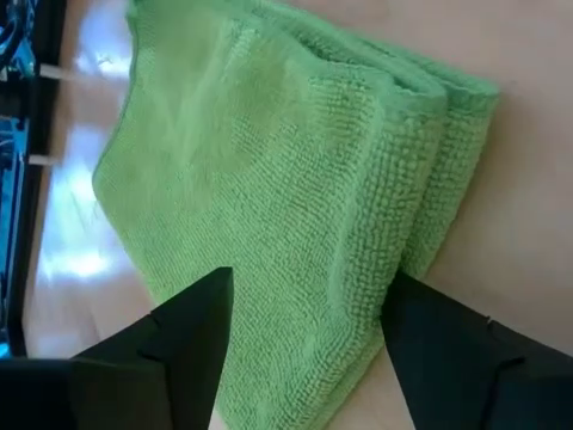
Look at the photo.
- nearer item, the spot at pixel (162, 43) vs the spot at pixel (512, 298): The spot at pixel (512, 298).
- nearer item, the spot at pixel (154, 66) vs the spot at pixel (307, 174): The spot at pixel (307, 174).
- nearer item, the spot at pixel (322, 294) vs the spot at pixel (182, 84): The spot at pixel (322, 294).
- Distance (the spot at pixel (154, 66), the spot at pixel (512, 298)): 0.196 m.
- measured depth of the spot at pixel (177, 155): 0.190 m.
